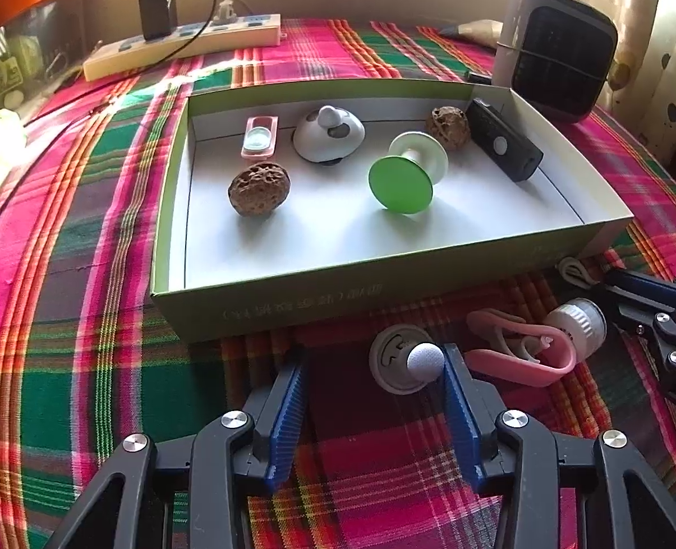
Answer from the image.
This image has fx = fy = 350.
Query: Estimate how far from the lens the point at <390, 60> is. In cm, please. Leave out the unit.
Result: 32.0
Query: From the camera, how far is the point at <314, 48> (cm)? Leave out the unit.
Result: 32.9
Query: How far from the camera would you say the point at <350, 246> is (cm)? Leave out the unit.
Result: 16.0
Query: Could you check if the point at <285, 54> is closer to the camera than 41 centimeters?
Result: yep
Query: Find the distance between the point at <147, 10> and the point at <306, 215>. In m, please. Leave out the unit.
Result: 0.356
